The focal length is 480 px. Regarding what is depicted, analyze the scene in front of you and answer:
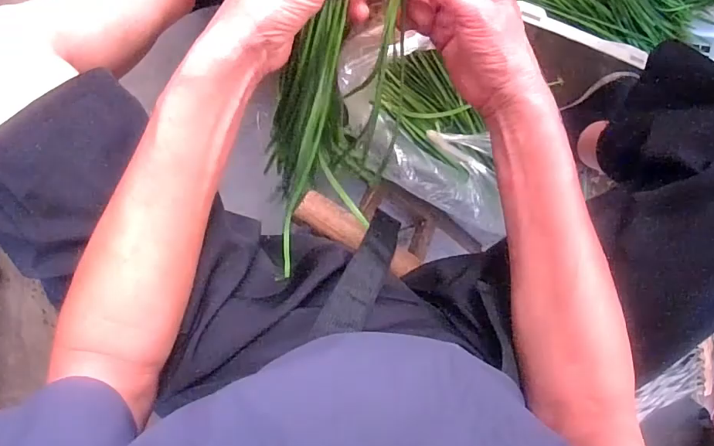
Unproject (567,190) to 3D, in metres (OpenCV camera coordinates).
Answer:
(0.143, -0.020, 0.301)

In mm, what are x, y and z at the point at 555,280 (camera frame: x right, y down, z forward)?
(136, 40, 303)

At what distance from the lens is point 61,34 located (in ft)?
0.992

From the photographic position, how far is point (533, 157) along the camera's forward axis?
1.010 feet

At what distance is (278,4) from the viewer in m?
0.255

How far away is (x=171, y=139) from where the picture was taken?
0.856 ft

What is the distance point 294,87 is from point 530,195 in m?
0.196

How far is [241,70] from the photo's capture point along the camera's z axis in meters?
0.270

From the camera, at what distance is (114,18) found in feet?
1.160

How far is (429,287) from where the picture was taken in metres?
0.394

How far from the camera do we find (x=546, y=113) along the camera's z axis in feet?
0.981

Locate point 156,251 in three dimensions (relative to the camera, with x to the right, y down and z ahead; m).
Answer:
(-0.121, 0.019, 0.271)

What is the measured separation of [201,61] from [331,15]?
106 millimetres

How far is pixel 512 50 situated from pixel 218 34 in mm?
187

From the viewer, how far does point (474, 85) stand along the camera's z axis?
0.318m
